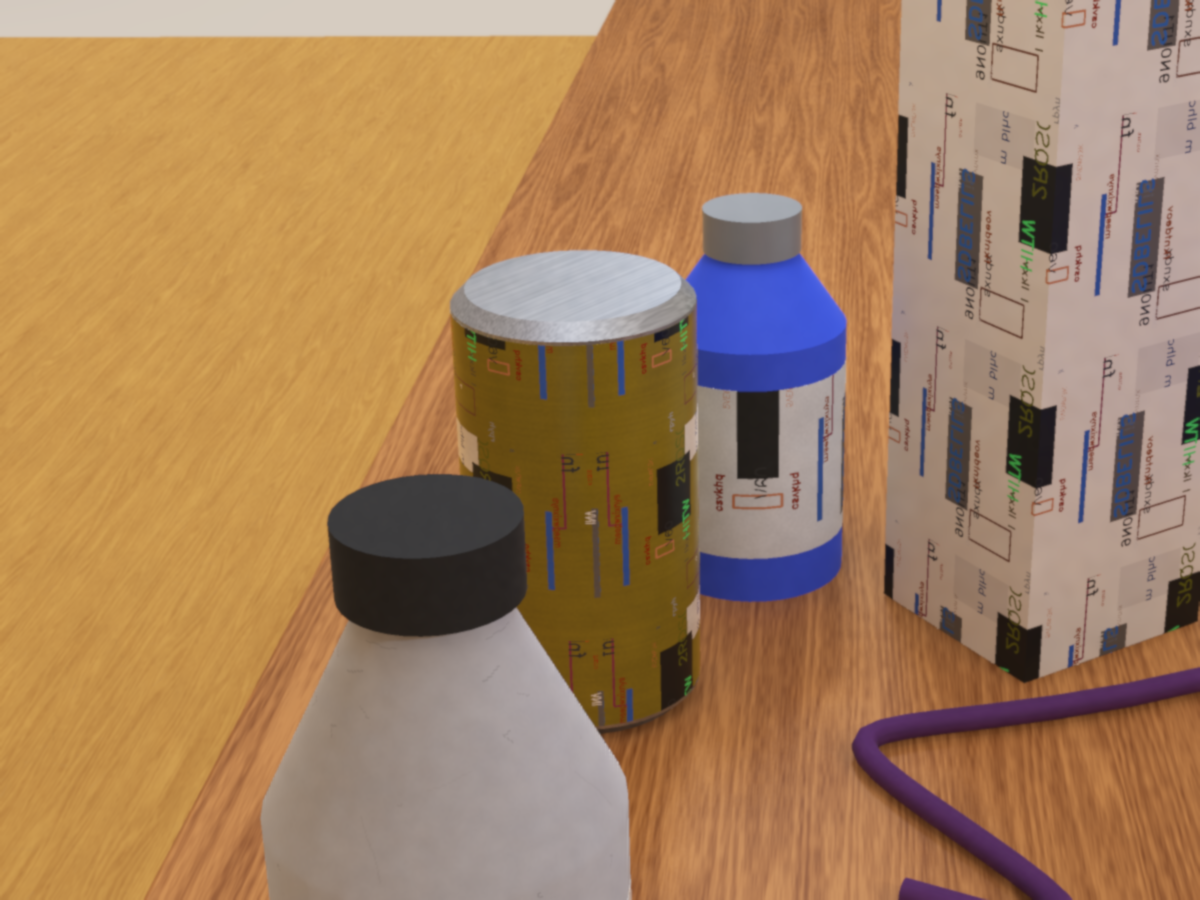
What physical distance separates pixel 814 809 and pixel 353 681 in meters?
0.248

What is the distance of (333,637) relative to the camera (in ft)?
2.065

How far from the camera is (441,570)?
0.303 metres

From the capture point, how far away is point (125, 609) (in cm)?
231.9

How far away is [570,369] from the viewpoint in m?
0.526

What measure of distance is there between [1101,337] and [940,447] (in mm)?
63

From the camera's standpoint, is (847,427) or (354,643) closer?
(354,643)

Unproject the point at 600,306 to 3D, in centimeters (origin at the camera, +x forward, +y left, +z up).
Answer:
(53.5, 0.0, 3.7)

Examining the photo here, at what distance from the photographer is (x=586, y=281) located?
55.3 centimetres

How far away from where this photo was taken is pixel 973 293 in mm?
571

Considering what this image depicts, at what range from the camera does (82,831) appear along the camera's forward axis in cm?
191.6

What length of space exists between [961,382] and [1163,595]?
0.092 m

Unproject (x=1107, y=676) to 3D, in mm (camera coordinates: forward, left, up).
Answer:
(595, -146, -65)

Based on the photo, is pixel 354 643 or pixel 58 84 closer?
pixel 354 643

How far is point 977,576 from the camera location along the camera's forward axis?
59.9 centimetres

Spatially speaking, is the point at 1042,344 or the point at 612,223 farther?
the point at 612,223

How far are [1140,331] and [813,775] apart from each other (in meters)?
0.151
